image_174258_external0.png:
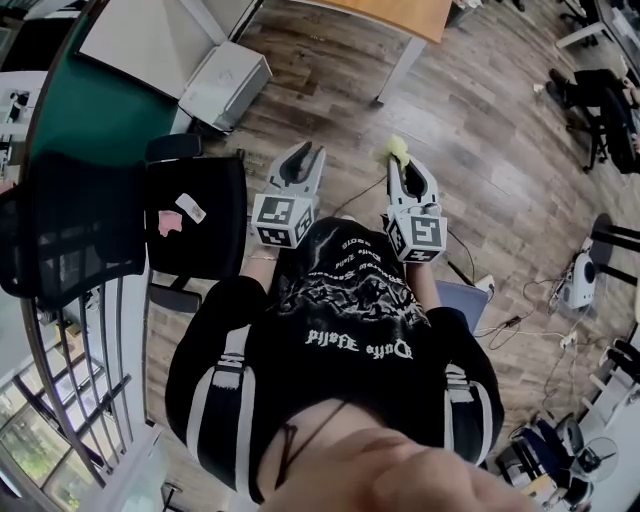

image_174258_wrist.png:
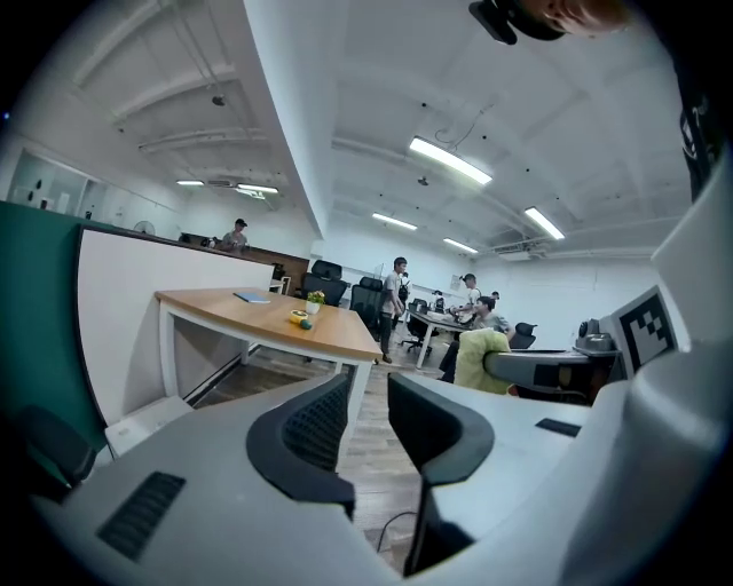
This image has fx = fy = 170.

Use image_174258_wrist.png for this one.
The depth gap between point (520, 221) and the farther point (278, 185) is 1.04 m.
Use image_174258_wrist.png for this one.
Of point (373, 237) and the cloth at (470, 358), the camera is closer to the cloth at (470, 358).
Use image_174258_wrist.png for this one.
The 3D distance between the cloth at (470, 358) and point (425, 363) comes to 3.05 m.
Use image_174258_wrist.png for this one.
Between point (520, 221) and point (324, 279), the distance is 4.96 m.
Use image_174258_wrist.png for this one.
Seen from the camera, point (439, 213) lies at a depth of 4.58 m.
